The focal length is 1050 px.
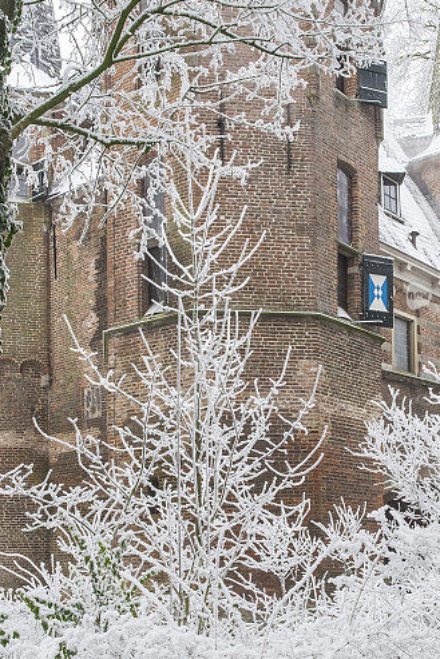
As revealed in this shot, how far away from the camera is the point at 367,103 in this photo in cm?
1652

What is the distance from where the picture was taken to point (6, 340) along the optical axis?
1856cm

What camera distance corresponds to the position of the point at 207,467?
602cm

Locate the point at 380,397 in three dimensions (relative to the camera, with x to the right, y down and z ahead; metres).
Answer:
(2.33, 0.99, 15.24)

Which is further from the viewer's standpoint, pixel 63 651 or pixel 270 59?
pixel 270 59

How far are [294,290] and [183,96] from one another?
6.11 m

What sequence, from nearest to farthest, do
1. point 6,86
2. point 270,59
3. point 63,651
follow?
point 63,651, point 6,86, point 270,59

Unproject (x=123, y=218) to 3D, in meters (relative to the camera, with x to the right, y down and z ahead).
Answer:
(-1.40, -1.62, 15.36)

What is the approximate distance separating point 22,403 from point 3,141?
12.6m

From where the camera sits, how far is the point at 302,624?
5474mm

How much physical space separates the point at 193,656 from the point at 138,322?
31.9 feet

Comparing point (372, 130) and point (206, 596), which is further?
point (372, 130)

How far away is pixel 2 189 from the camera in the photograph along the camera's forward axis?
6312 mm

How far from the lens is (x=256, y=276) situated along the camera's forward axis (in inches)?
545

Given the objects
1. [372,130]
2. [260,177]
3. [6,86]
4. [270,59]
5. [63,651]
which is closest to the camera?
[63,651]

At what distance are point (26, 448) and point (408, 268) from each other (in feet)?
24.9

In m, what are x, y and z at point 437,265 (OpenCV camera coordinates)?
(4.36, -1.28, 20.85)

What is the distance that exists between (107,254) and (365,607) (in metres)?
10.7

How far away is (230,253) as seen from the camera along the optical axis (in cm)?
1361

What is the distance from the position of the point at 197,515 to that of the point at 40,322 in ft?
43.4

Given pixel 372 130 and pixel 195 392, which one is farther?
pixel 372 130

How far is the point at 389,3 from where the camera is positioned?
2666 cm

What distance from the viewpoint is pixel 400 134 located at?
26.1 metres
